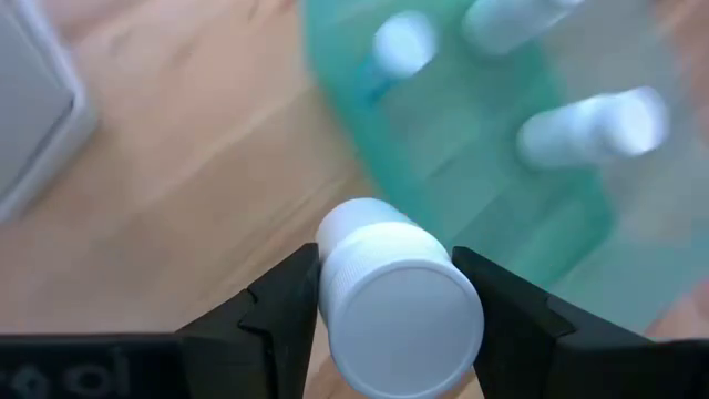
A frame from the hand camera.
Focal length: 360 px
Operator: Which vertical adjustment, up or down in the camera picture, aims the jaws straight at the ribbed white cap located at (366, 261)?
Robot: up
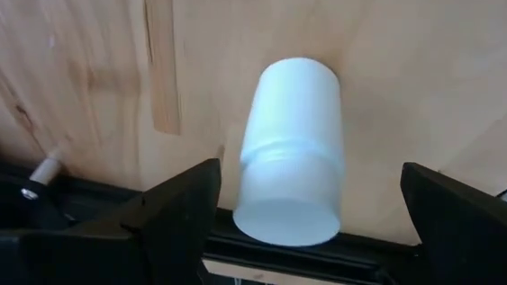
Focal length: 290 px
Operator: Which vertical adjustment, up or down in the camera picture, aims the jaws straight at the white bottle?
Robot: up
